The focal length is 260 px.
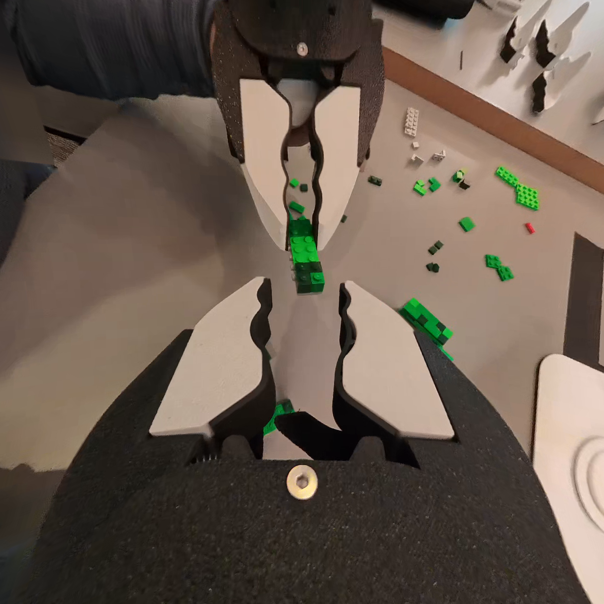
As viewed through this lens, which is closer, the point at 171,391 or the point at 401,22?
the point at 171,391

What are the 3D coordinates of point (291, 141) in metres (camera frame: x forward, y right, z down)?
(0.199, -0.008, -0.122)

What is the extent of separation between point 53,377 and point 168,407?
0.718 ft

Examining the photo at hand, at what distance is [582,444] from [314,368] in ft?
0.948

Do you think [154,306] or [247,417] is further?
[154,306]

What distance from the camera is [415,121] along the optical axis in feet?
1.162

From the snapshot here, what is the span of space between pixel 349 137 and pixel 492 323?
26.3 cm

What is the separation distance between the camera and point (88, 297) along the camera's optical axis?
0.229 meters

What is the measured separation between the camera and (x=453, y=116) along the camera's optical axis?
0.378 metres

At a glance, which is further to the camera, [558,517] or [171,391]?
[558,517]

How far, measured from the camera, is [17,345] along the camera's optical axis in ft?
0.693

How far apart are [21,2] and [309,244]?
0.294m

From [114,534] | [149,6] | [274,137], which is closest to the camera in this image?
[114,534]

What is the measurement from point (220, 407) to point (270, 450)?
0.182 m

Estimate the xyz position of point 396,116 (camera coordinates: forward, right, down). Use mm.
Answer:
(357, 129, -254)

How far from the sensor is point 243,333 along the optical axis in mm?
91

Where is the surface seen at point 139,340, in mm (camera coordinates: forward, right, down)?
(227, -141, 33)

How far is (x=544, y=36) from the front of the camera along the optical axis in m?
0.403

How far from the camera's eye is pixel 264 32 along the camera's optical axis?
0.435 feet

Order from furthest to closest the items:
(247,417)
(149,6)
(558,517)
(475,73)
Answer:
(475,73), (558,517), (149,6), (247,417)

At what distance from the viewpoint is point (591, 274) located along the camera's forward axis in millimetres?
338

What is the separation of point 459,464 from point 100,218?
319 millimetres

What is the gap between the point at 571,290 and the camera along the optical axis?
0.325 metres
